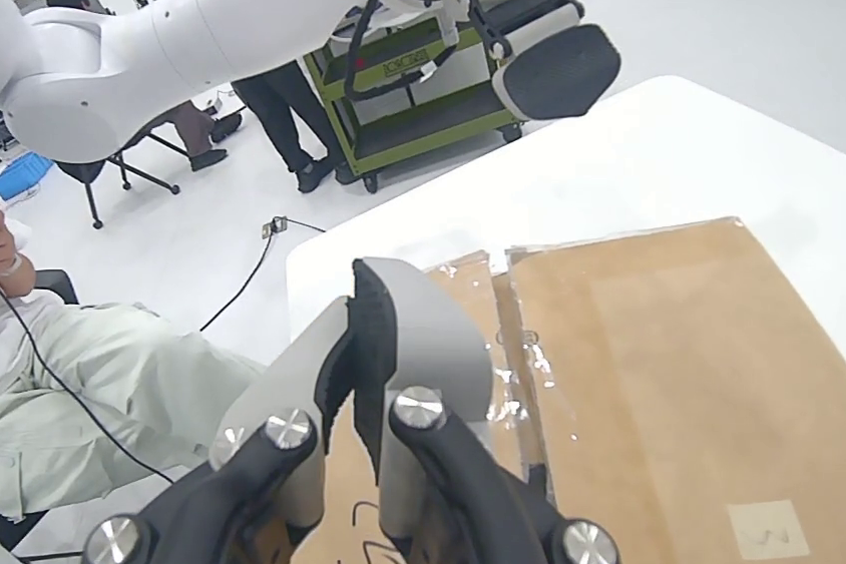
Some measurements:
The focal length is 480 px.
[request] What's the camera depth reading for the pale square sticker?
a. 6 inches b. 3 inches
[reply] a.
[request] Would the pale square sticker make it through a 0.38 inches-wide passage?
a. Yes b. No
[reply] b.
